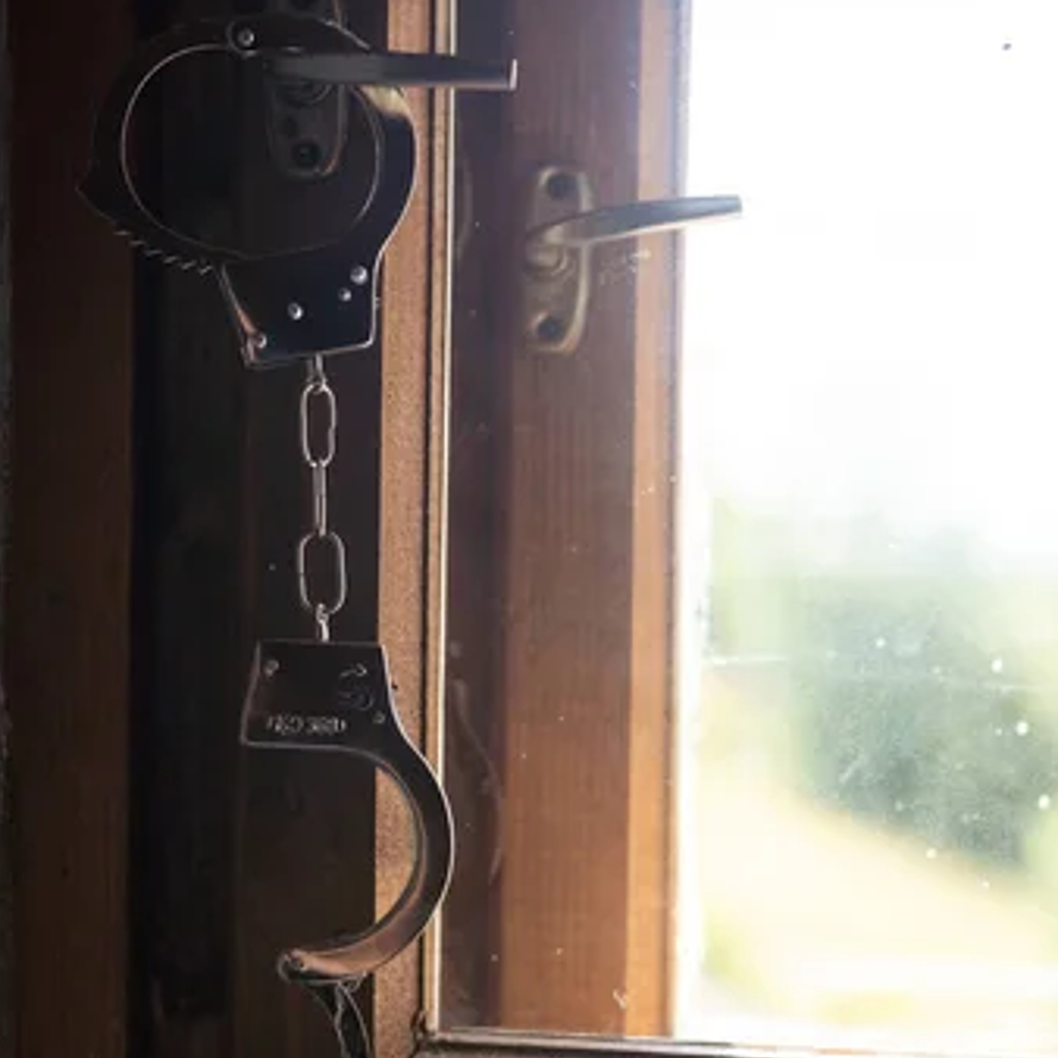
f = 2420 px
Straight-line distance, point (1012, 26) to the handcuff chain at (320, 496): 215 millimetres.
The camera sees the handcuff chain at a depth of 541 millimetres.
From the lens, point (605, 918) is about 625 millimetres away.
